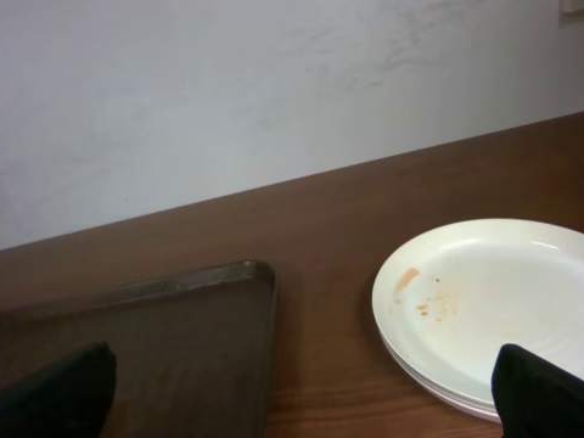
Q: Need to know the nearer one: the surface at column 516, row 50 or the surface at column 89, row 129.
A: surface at column 516, row 50
Q: Calculate the distance from the surface at column 168, row 380 to the surface at column 89, row 129. In centimetres, please. Number only.
A: 43.0
Q: is the surface at column 184, row 195 more distant from the lens than the surface at column 471, row 184
(yes/no)
A: Yes.
Q: Which of the surface at column 257, row 196 and the surface at column 168, row 380 is at the front, depth-wise?
A: surface at column 168, row 380
Q: Give me the range from the camera to the surface at column 445, row 175. In centimetres, please. Number only.
A: 50.3
Q: Estimate the true distance between the surface at column 257, row 196 and the surface at column 516, row 50. In centimetres, please. Number only.
A: 41.3
Q: I want to know how far the surface at column 184, row 195 is from the surface at column 471, row 184. In centimetres, please. Number only.
A: 43.0
